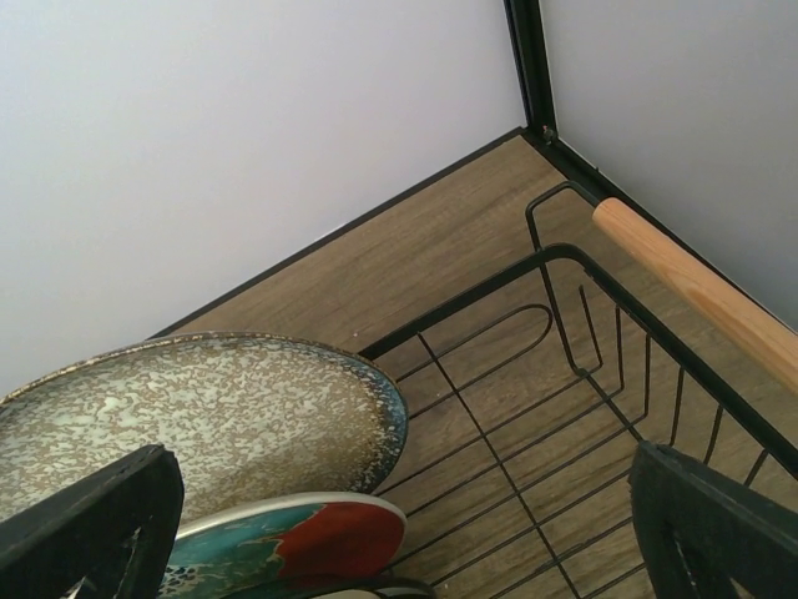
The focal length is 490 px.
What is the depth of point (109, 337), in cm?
69.7
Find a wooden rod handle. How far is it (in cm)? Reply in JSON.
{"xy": [763, 337], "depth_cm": 20.4}
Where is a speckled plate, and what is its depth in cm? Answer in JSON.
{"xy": [264, 417], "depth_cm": 30.9}
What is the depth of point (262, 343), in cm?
25.7
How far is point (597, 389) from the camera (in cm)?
39.9
